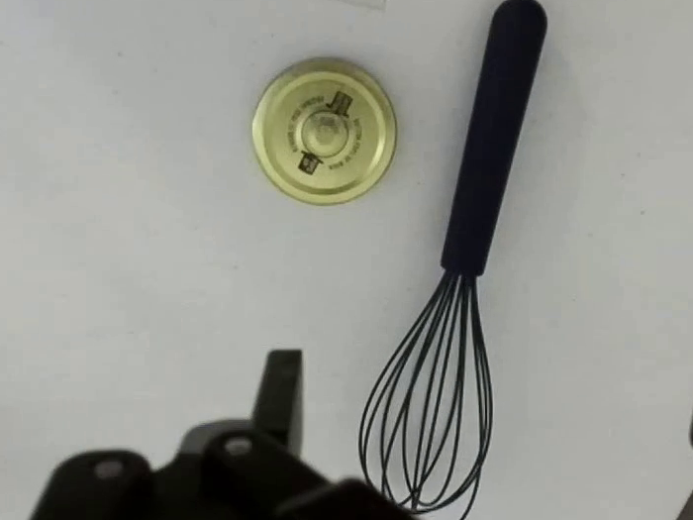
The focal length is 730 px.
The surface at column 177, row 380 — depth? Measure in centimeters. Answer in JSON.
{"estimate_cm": 38.7}
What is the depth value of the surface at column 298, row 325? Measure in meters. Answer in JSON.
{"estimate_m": 0.379}
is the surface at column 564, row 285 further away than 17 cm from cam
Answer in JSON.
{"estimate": true}
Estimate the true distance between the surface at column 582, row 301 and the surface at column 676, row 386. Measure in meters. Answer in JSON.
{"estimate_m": 0.080}
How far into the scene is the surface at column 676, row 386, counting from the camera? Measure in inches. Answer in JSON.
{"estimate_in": 15.7}
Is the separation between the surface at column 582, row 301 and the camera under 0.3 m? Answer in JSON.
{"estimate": false}
